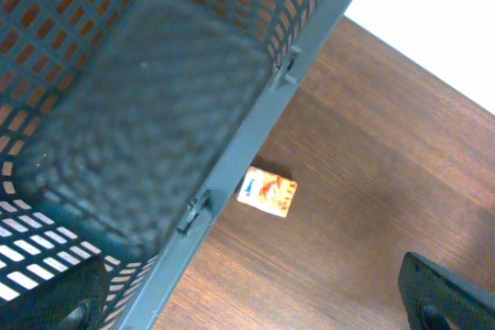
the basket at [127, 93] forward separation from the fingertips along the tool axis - 35.6 centimeters
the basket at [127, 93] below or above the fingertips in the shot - above
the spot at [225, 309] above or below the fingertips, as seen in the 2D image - below
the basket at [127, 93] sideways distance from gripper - left: 18.3 centimeters
